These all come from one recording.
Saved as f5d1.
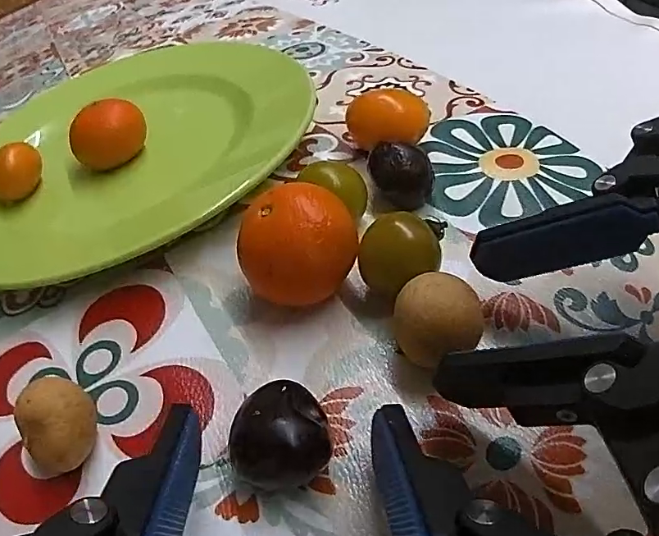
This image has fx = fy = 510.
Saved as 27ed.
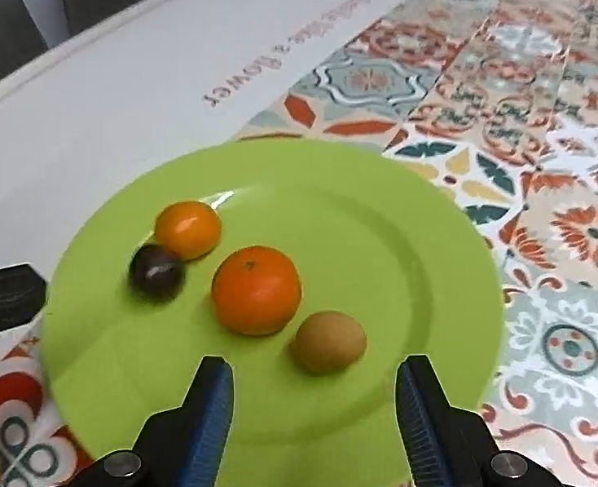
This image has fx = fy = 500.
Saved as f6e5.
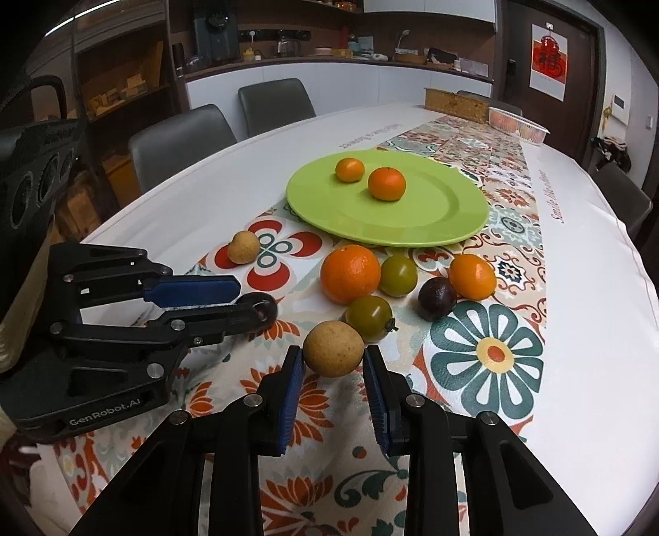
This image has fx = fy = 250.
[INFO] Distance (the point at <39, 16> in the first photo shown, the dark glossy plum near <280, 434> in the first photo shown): 31.7 in
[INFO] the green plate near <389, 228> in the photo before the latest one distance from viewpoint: 10.3 in
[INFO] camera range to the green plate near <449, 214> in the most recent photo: 9.0 in
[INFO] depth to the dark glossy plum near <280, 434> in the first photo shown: 4.5 in
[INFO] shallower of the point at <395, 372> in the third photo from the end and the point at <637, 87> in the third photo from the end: the point at <395, 372> in the third photo from the end
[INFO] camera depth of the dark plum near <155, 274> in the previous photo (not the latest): 9.1 in
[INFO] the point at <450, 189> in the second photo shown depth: 11.8 in
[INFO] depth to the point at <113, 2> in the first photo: 22.2 in
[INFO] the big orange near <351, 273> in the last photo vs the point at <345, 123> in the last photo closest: the big orange near <351, 273> in the last photo
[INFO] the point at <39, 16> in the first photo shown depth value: 24.7 in
